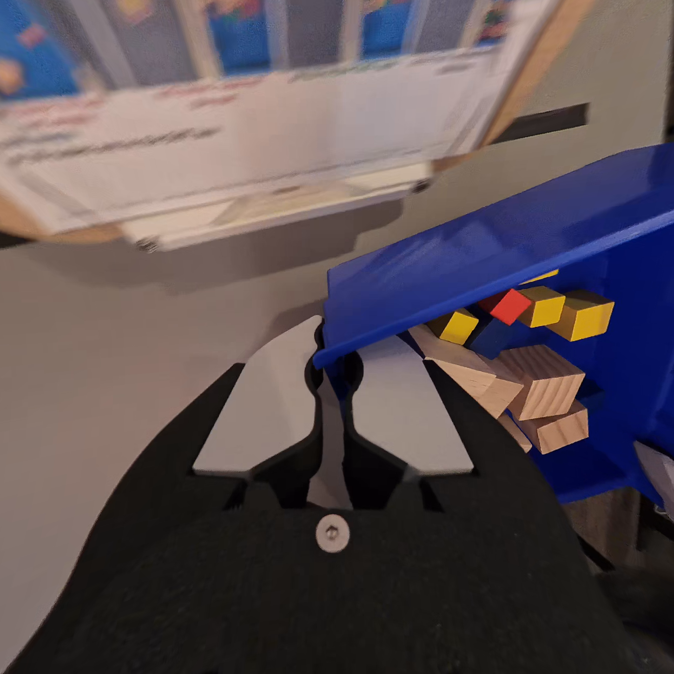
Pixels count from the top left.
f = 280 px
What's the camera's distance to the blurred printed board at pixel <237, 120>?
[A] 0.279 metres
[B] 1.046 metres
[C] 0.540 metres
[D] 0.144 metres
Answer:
[D] 0.144 metres
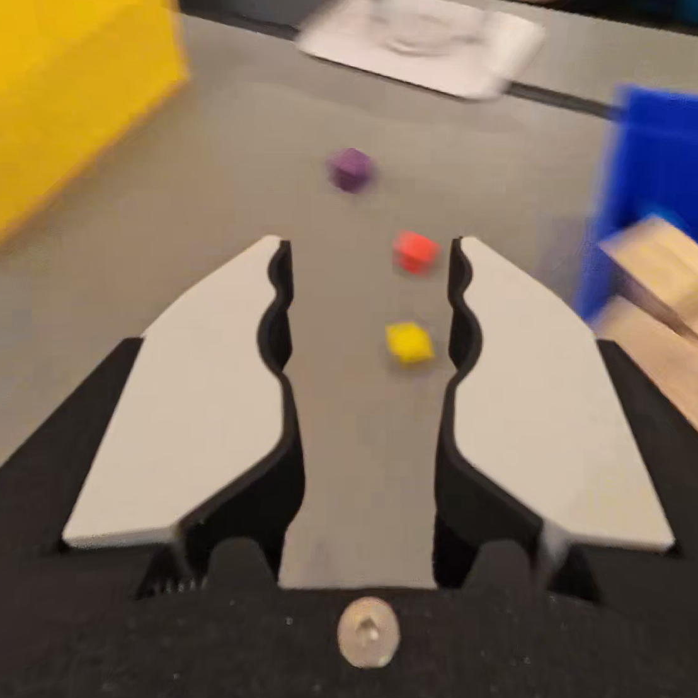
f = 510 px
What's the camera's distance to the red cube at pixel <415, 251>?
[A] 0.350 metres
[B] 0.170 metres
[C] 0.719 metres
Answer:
[A] 0.350 metres
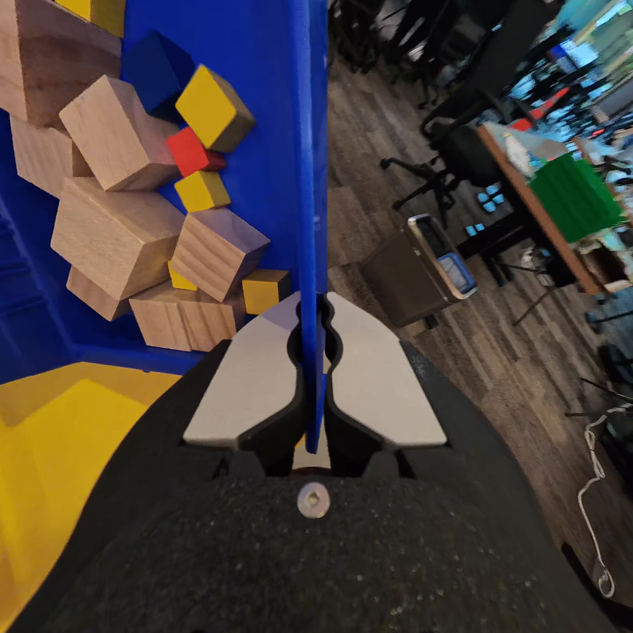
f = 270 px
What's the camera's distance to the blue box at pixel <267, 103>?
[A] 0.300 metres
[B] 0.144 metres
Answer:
[B] 0.144 metres
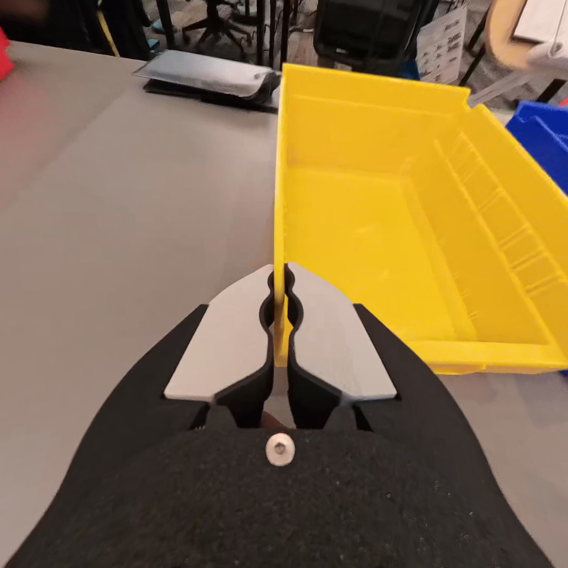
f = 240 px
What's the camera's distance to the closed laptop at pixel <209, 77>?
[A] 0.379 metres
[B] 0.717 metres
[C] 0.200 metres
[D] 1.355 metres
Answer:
[A] 0.379 metres
